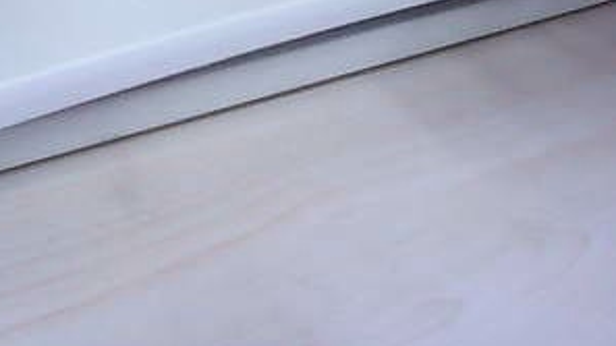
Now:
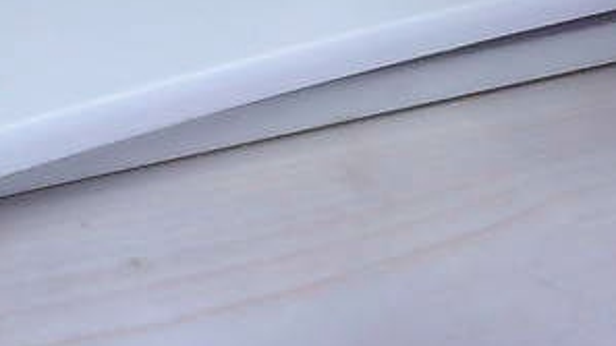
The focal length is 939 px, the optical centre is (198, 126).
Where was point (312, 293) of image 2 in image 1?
[78, 312]
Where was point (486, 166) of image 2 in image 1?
[246, 175]
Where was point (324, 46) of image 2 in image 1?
[79, 68]
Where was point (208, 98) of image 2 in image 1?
out of view
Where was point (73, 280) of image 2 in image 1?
out of view
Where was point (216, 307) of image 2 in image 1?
out of view
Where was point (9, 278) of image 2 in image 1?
out of view
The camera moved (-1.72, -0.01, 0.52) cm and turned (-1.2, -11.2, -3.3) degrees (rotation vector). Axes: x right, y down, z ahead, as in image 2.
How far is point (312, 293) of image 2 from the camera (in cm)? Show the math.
In image 1: (78, 312)
Lens distortion: small
Corrected for the turn = (78, 312) rotated by (1.2, 11.2, 3.3) degrees = (252, 289)
Parallax in x = 252 - 312 = -60 px
Pixels from centre = 252 - 198 = 54 px
Depth = (focal length * move right - pixels from centre * move ahead) / parallax = (939 * (-1.72) - 54 * 0.52) / (-60) = (-1615.08 - 28.08) / (-60) = -1643.16 / (-60) = 27.4 cm
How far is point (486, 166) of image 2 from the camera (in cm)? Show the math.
In image 1: (246, 175)
Lens distortion: small
Corrected for the turn = (246, 175) rotated by (1.2, 11.2, 3.3) degrees = (432, 165)
Parallax in x = 432 - 486 = -54 px
Pixels from centre = 432 - 198 = 234 px
Depth = (focal length * move right - pixels from centre * move ahead) / parallax = (939 * (-1.72) - 234 * 0.52) / (-54) = (-1615.08 - 121.68) / (-54) = -1736.76 / (-54) = 32.2 cm
